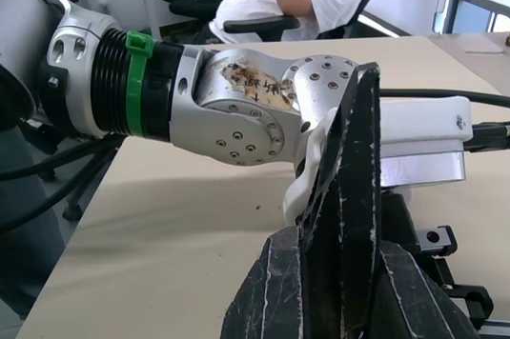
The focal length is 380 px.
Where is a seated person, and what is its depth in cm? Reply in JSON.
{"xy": [305, 1], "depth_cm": 110.9}
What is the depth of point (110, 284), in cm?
20.9
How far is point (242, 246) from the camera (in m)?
0.234
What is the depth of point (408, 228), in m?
0.146
